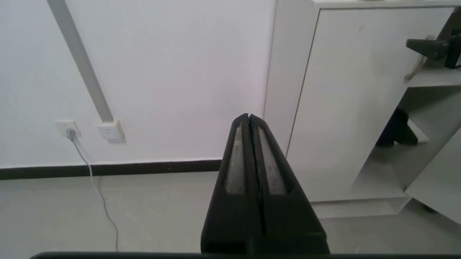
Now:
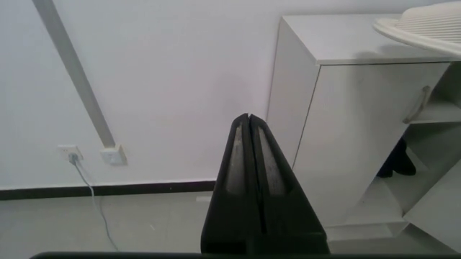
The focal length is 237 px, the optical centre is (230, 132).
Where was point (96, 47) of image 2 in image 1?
[93, 11]
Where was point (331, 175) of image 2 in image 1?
[332, 140]
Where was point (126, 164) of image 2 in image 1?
[124, 140]
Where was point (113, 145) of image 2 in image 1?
[111, 120]
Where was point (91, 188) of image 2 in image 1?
[90, 167]
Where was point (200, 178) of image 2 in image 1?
[199, 157]
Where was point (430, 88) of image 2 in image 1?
[433, 37]
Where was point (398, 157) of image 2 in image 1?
[399, 126]
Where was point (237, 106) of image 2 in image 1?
[236, 78]
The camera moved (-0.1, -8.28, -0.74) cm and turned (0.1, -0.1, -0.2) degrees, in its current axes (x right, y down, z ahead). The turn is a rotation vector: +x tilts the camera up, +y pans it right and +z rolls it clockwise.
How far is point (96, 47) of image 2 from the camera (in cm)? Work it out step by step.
In image 1: (93, 11)
Lens distortion: small
Corrected for the turn = (93, 11) rotated by (-0.1, 0.1, 0.2) degrees = (94, 11)
Disparity in y = 11 - 47 = -36 px
Pixels from centre = 11 - 132 = -121 px
Depth = (focal length * move down - pixels from centre * move ahead) / disparity = (237 * (-8.28) - (-121) * (-0.74)) / (-36) = (-1962.36 - 89.54) / (-36) = -2051.9 / (-36) = 57.0 cm
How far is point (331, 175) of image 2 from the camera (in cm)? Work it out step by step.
In image 1: (332, 140)
Lens distortion: small
Corrected for the turn = (332, 140) rotated by (-0.1, 0.1, 0.2) degrees = (332, 141)
Disparity in y = 141 - 175 = -34 px
Pixels from centre = 141 - 132 = 9 px
Depth = (focal length * move down - pixels from centre * move ahead) / disparity = (237 * (-8.28) - 9 * (-0.74)) / (-34) = (-1962.36 - (-6.66)) / (-34) = -1955.7 / (-34) = 57.5 cm
